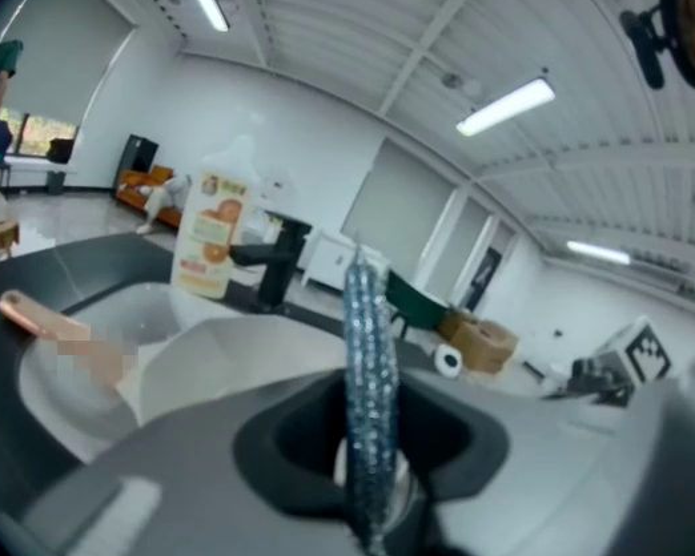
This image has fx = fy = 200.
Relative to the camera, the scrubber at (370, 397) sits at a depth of 78 mm.
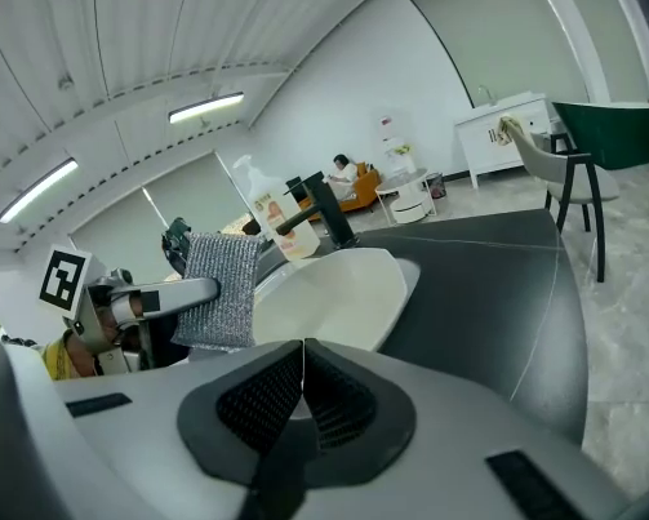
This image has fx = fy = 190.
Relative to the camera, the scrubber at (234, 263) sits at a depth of 203 mm.
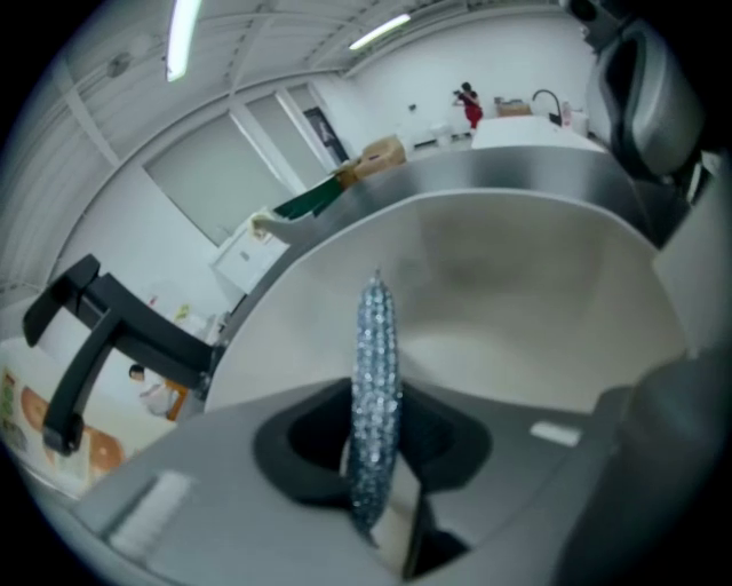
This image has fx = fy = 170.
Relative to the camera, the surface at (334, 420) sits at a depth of 72 mm.
